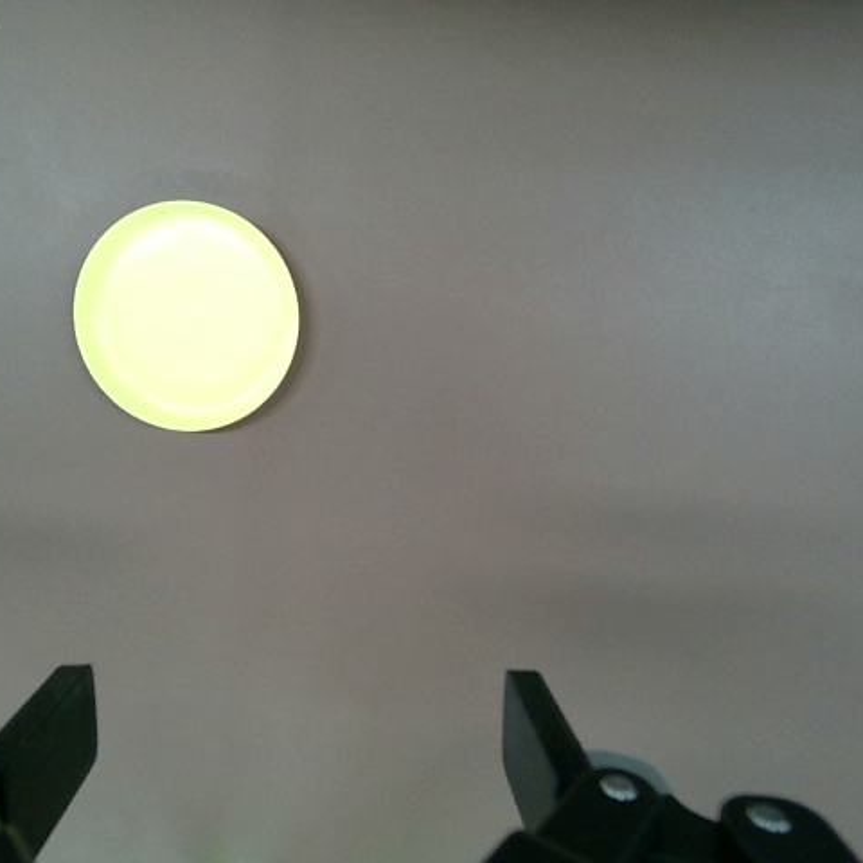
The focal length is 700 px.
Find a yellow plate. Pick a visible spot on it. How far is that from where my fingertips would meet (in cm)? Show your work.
Where the fingertips would meet: at (307, 687), depth: about 16.4 cm
Yellow plate: at (187, 315), depth: about 57.8 cm
Ahead = object depth - fingertip depth = 57.8 - 16.4 = 41.4 cm
Right of the fingertips: about -12.7 cm
Down from the fingertips: about -15.9 cm
Total distance = sqrt(ahead^2 + right^2 + down^2) = sqrt(41.4^2 + (-12.7)^2 + (-15.9)^2) = 46.1 cm
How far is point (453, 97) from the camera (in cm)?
54.3
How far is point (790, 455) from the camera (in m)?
0.565
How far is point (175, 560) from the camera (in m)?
0.607
